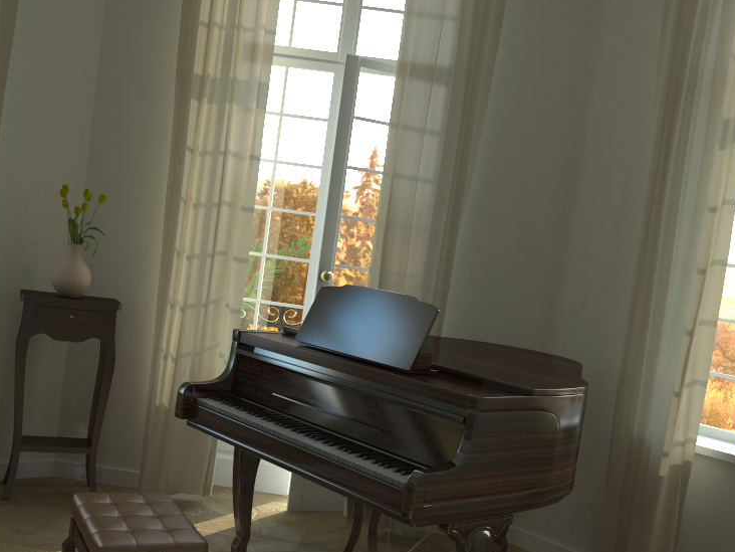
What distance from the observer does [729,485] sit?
14.0 ft

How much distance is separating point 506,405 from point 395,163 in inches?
86.9

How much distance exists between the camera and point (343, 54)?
18.0ft

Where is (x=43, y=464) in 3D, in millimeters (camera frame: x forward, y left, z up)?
(5275, 1929, -1119)

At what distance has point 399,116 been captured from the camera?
5.00 m

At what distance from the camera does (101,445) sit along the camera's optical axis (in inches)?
209

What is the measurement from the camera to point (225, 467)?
5.58 metres

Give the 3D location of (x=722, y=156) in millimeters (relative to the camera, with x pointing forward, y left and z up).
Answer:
(4194, -1666, 560)

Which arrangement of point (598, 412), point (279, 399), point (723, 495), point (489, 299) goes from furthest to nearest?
point (489, 299)
point (598, 412)
point (723, 495)
point (279, 399)

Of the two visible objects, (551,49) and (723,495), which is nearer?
(723,495)

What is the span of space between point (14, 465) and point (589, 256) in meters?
3.36

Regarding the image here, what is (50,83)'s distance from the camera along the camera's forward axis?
16.8 feet

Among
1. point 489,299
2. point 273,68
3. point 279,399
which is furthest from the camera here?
point 273,68

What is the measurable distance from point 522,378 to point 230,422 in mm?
1206

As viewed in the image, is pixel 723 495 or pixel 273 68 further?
pixel 273 68

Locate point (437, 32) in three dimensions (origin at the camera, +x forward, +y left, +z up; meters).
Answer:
(4.96, -0.38, 1.33)

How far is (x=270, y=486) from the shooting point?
557 cm

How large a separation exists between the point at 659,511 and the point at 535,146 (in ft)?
6.97

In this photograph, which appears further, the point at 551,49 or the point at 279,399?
the point at 551,49

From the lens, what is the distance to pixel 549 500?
3.28 metres

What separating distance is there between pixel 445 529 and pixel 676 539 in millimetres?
1870

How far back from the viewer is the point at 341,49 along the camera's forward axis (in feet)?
18.0

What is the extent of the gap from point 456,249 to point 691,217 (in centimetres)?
136
